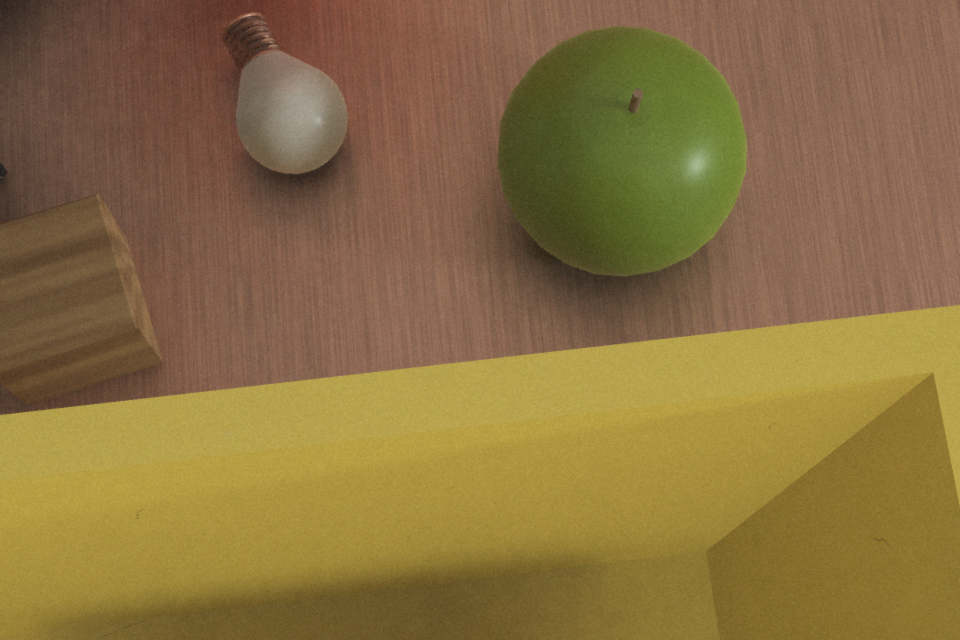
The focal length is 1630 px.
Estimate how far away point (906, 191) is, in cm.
47.5
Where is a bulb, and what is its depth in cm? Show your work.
Location: (282, 101)
Endpoints: (239, 133), (304, 63)
Size in the image = √((304 − 239)² + (133 − 63)²) = 96 px
True size ≈ 2.7 cm
Distance from the camera = focal length × true size / size in the image = 1630 × 2.7 / 96 = 45.8 cm
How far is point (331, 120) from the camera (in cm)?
45.1
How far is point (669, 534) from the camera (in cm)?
39.5
